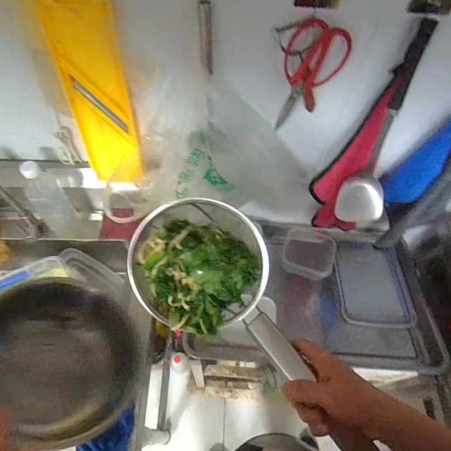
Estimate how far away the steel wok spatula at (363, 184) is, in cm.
57.6
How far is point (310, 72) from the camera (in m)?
0.51
